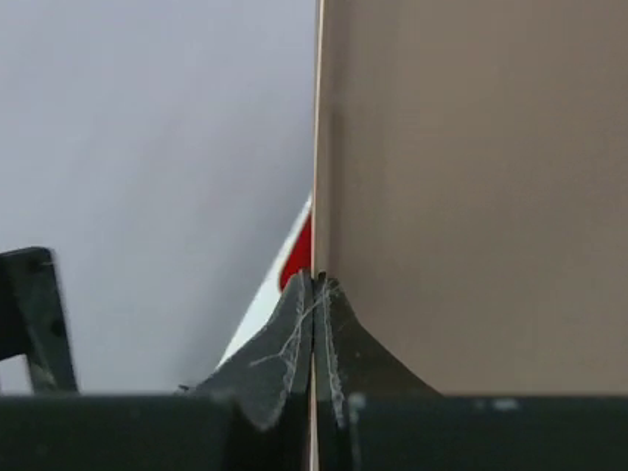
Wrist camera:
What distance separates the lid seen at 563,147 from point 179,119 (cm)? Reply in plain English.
Roughly 65.5 centimeters in a straight line.
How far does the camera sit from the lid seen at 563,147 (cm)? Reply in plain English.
Roughly 16.5 centimeters.
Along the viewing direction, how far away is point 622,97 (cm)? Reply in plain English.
Roughly 16.2 centimeters.
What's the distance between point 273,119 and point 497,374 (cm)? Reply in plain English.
Roughly 66.9 centimeters in a straight line.
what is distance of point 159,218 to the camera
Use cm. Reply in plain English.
I'd estimate 79.1 centimeters.
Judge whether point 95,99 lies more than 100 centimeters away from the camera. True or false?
false
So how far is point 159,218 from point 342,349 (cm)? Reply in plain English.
That's roughly 73.0 centimeters.
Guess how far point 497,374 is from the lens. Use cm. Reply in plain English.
19.3 centimeters from the camera.
